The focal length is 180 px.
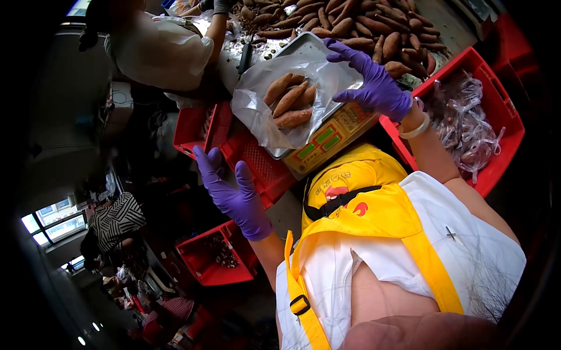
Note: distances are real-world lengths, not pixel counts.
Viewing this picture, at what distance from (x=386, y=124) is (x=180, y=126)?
1.609 metres

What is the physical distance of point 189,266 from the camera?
124.9 cm

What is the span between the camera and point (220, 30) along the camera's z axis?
42.2 cm

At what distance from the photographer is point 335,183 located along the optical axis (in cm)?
36.0

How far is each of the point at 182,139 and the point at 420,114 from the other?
174.8 cm

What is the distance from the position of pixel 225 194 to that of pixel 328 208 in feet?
0.640

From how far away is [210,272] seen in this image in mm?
1354

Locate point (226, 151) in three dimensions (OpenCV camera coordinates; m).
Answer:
(-0.339, -0.128, 0.917)

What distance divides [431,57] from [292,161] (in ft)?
2.130

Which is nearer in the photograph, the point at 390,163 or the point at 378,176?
the point at 378,176

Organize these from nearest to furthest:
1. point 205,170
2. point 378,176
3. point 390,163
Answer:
point 205,170 < point 378,176 < point 390,163

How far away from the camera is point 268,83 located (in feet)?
1.441

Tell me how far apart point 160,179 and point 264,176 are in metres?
1.472

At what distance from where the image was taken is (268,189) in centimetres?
90.6

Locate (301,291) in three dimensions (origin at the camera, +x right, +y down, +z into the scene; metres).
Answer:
(0.013, 0.140, 0.183)

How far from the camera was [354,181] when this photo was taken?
1.137ft

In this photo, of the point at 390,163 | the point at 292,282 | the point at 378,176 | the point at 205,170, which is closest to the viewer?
the point at 292,282

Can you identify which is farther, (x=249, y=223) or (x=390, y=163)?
(x=390, y=163)

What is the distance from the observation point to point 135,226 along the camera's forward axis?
0.929 meters

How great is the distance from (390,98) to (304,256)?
267 millimetres

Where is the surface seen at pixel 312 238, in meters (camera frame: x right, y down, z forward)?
(0.032, 0.089, 0.242)

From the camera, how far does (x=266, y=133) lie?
1.014 ft
